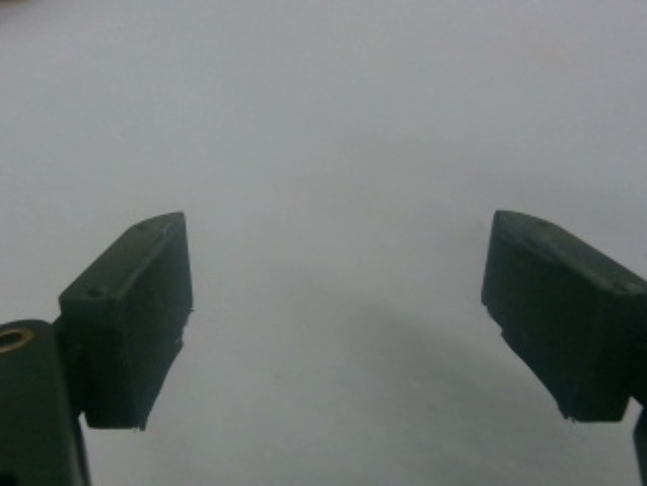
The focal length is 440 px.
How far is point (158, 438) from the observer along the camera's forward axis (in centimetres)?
12.9

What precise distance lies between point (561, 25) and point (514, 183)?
97mm

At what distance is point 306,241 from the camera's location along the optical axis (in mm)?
159

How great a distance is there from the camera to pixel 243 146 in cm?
18.7

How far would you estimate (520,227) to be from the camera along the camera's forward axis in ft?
0.300

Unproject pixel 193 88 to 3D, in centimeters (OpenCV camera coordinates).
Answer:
(-6.4, -7.5, 21.1)

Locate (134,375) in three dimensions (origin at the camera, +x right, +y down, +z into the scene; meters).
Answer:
(-0.031, 0.022, 0.071)

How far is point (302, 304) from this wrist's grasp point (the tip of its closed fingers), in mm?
39

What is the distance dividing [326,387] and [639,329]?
0.083m

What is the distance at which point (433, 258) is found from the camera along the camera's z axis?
15.0 centimetres

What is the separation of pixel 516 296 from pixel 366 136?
0.109 m

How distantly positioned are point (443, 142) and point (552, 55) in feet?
0.229

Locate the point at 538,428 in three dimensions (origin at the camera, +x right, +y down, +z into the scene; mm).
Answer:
(58, 50, 120)

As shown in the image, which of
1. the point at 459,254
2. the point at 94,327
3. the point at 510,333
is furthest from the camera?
the point at 459,254

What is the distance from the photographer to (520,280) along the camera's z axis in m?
0.089

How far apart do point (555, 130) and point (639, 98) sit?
3.7cm

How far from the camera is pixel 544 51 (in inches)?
7.72

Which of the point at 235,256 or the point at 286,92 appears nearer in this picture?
the point at 235,256

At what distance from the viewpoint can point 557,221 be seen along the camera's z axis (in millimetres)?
153

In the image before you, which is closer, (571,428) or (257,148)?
(571,428)

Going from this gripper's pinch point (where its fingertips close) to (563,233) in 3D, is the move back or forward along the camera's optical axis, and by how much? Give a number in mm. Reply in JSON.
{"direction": "back", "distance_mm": 24}

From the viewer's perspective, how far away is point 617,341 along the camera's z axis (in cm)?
7.2

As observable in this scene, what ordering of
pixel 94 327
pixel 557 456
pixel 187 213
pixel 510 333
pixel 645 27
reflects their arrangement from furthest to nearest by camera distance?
pixel 645 27 > pixel 187 213 > pixel 557 456 > pixel 510 333 > pixel 94 327

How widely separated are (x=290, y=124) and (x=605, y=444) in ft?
0.510

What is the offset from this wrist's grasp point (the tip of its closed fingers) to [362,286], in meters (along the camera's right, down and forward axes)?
(0.009, 0.008, 0.035)

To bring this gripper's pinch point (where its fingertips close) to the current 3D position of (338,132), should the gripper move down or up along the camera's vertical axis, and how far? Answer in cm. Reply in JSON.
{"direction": "up", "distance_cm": 5.3}

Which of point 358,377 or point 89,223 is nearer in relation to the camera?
point 358,377
